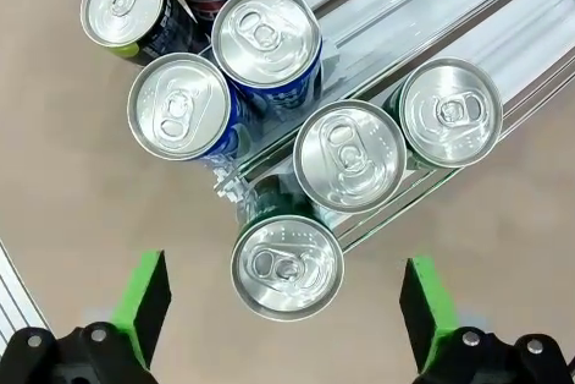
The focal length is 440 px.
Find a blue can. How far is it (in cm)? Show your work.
Location: (266, 38)
Opposite edges: (233, 81), (312, 11)
Apparent span = √((312 − 233)² + (81 − 11)²) = 106 px
Real span ≈ 5.0 cm
Distance = focal length × real span / apparent span = 440 × 5.0 / 106 = 20.8 cm
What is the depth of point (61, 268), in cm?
35.0
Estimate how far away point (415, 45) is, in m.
0.331
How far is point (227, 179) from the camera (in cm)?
33.2
